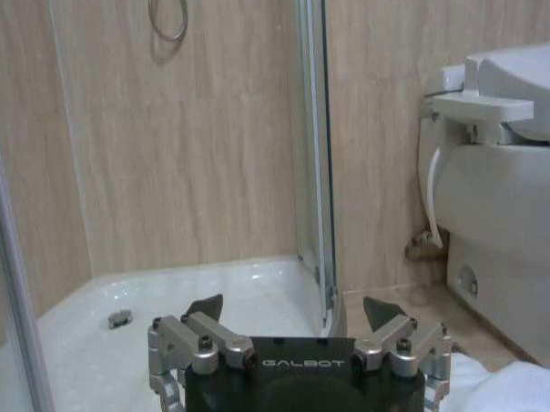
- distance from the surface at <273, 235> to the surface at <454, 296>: 0.664 metres
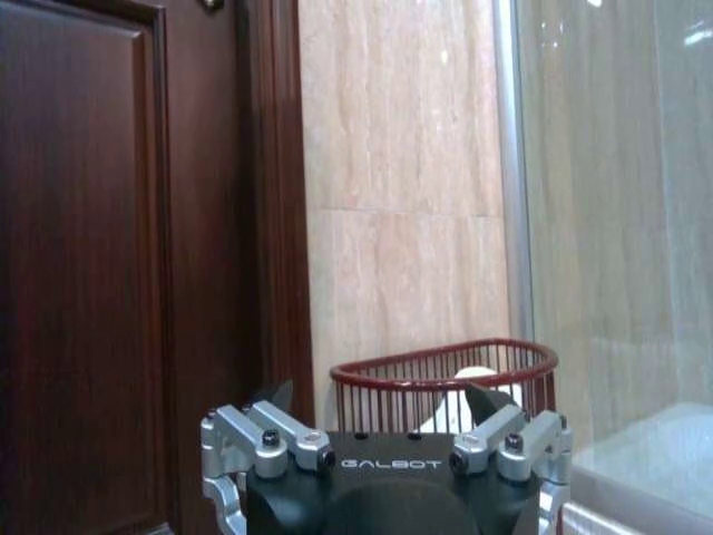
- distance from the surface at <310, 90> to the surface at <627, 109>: 0.573 metres
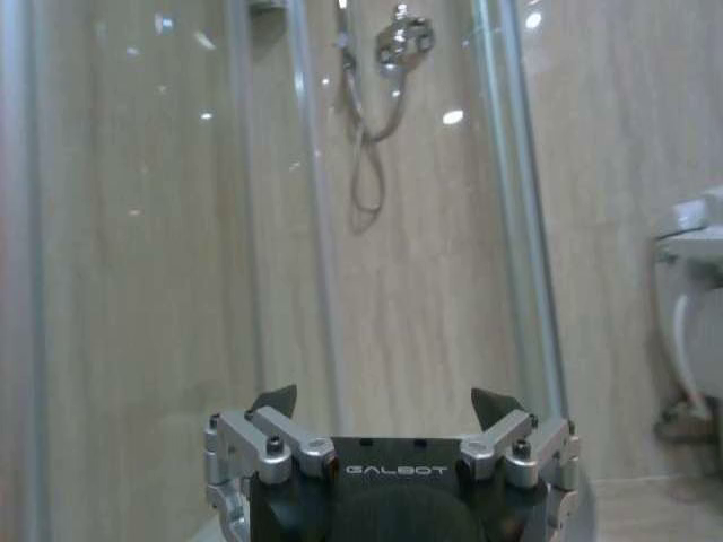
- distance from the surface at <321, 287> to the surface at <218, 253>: 0.632 metres
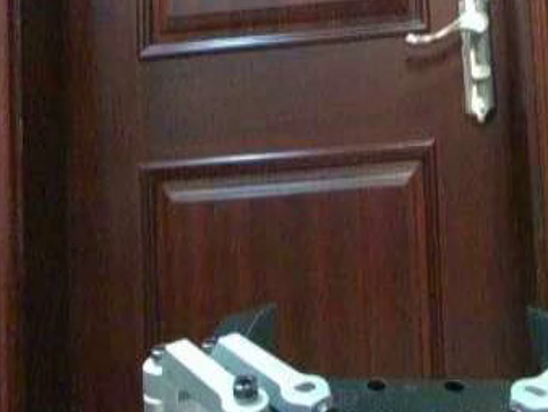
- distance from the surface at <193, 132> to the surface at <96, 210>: 0.172 metres
